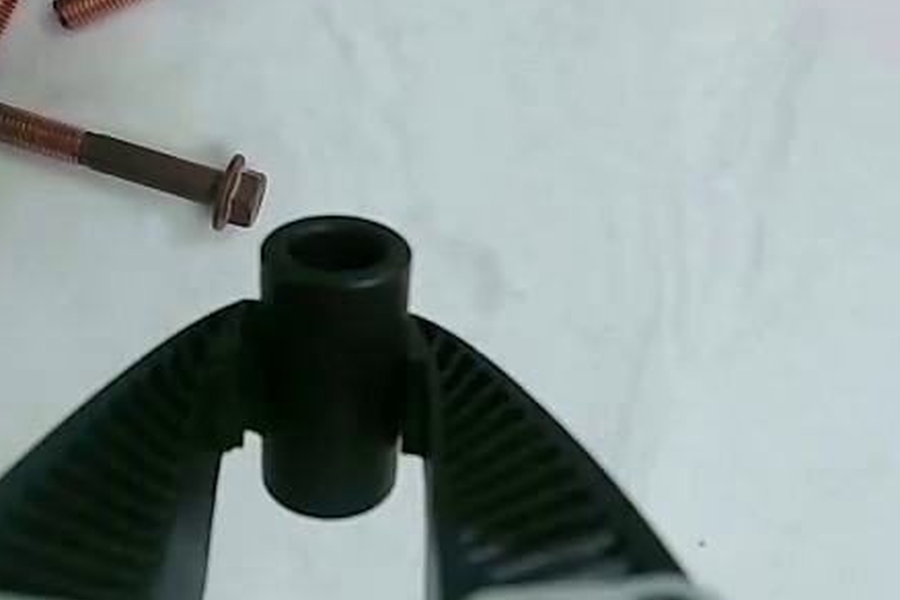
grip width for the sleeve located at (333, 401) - 2cm
